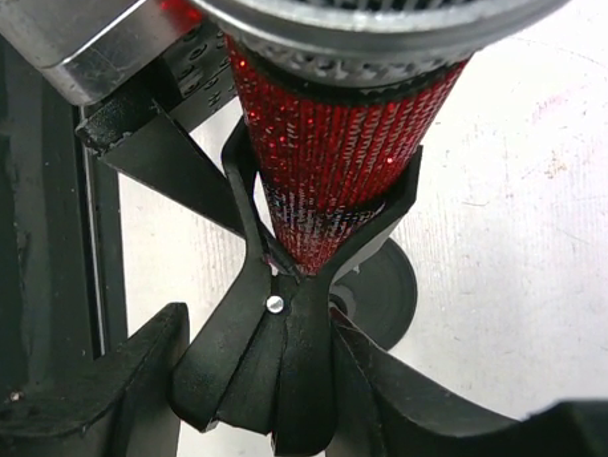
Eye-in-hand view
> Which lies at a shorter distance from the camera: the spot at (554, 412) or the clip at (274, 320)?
spot at (554, 412)
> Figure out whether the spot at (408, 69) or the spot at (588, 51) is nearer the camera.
spot at (408, 69)
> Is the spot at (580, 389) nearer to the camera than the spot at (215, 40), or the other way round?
spot at (215, 40)
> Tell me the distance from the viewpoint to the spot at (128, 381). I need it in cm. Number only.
8.4
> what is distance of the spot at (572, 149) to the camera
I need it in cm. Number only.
40.6
